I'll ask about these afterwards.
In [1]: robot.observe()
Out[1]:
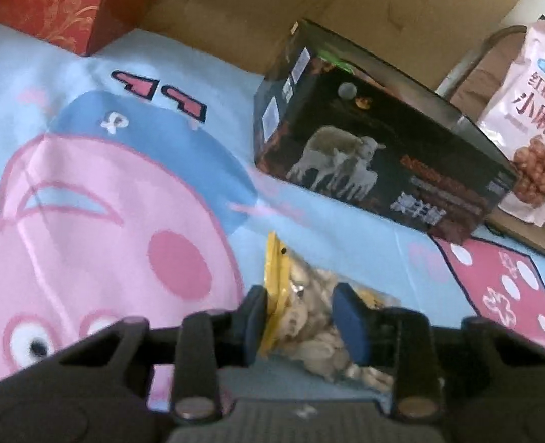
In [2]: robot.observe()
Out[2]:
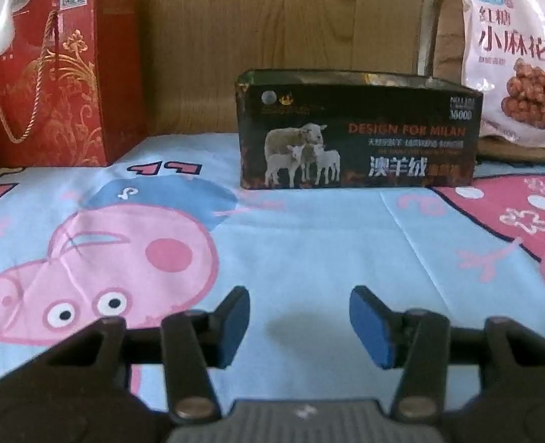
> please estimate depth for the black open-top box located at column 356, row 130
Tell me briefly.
About 26.9 cm.
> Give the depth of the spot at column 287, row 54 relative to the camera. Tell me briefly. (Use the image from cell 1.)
About 25.8 cm from the camera.
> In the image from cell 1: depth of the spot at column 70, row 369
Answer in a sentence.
The camera is 6.9 cm from the spot at column 70, row 369.
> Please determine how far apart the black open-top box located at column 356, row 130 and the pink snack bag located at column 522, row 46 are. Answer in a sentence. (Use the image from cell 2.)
They're about 27.7 cm apart.
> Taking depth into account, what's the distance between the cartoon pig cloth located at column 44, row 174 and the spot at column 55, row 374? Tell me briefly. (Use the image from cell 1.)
Looks like 11.9 cm.
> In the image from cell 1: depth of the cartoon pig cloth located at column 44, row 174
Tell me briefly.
15.2 cm, roughly.
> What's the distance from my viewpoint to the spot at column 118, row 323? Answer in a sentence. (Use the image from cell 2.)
The depth is 9.4 cm.
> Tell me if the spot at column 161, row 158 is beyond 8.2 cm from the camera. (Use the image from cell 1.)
Yes
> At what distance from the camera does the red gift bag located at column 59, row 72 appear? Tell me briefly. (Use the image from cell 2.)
Looks like 30.8 cm.
